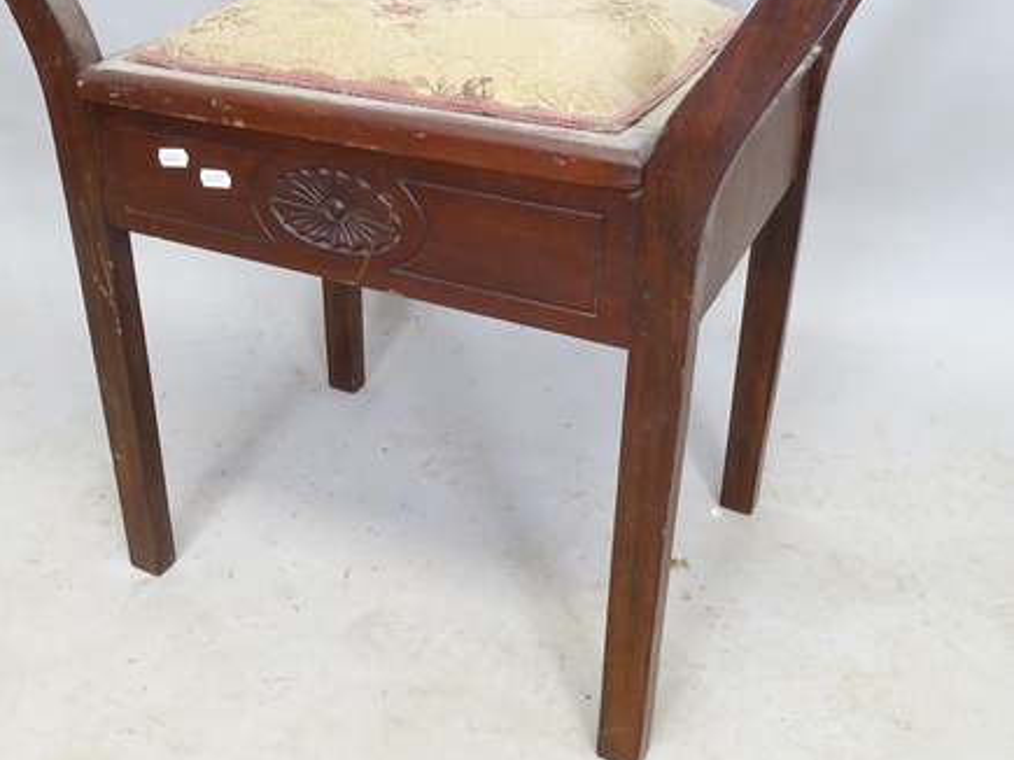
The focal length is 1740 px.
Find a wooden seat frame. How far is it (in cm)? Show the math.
Pixel: (467, 192)
Opposite edges: (54, 122), (796, 241)
Apparent span = √((796 − 54)² + (241 − 122)²) = 751 px
Real span ≈ 51.1 cm
Distance = focal length × real span ÷ apparent span = 1740 × 51.1 ÷ 751 = 118.4 cm
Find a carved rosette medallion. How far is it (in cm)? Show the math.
Pixel: (336, 210)
Opposite edges: (271, 187), (402, 234)
Apparent span = √((402 − 271)² + (234 − 187)²) = 139 px
Real span ≈ 9.6 cm
Distance = focal length × real span ÷ apparent span = 1740 × 9.6 ÷ 139 = 120.2 cm
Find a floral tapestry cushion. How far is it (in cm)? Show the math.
Pixel: (462, 40)
Opposite edges: (127, 54), (719, 50)
Apparent span = √((719 − 127)² + (54 − 50)²) = 592 px
Real span ≈ 40.9 cm
Distance = focal length × real span ÷ apparent span = 1740 × 40.9 ÷ 592 = 120.2 cm
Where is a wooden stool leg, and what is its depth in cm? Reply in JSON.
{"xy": [644, 544], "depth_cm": 120.2}
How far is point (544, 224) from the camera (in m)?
1.133
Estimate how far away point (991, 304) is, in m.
1.759
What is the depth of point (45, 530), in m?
1.534
